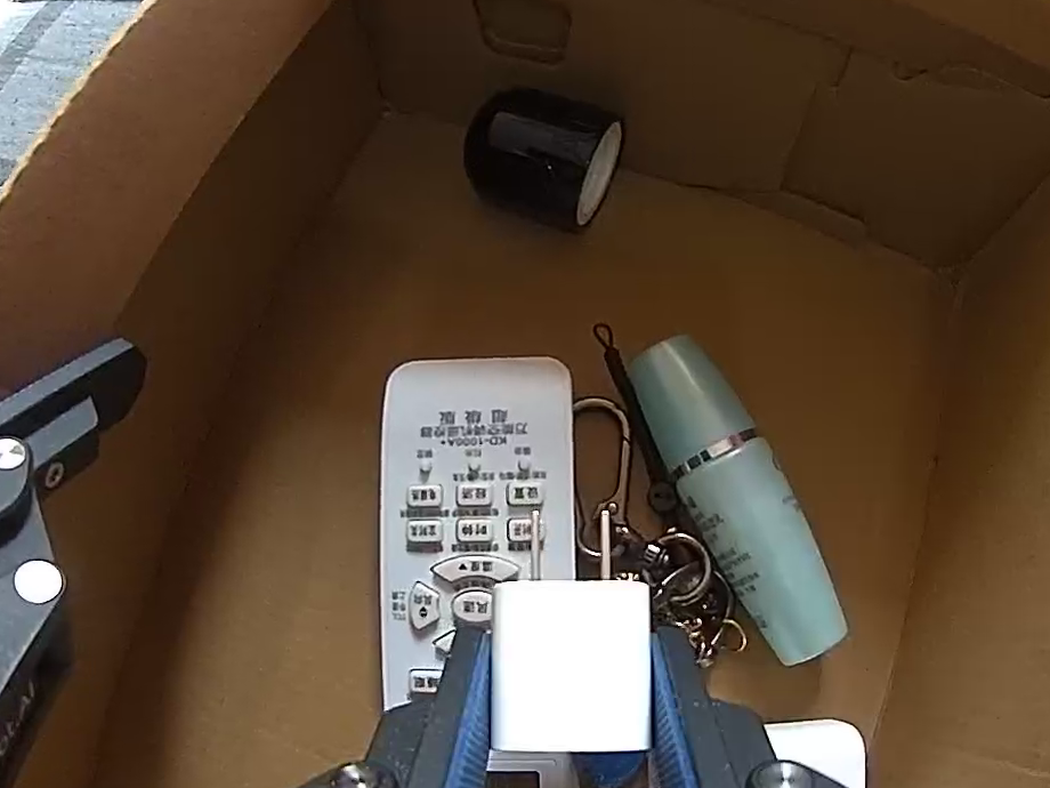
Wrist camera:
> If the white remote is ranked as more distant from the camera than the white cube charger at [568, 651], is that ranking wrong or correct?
correct
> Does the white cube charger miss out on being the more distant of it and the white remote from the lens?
yes
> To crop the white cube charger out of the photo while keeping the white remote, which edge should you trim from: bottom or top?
bottom
